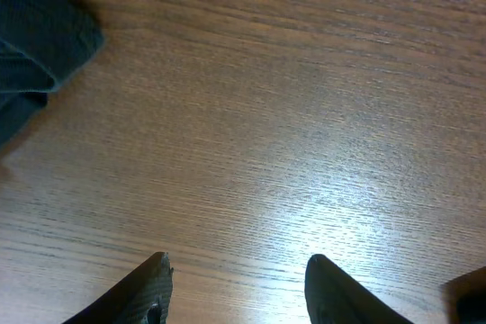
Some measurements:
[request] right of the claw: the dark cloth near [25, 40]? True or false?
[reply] false
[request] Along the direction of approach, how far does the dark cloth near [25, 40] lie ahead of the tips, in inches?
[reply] 3
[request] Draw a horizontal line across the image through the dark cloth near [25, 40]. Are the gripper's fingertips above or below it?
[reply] below
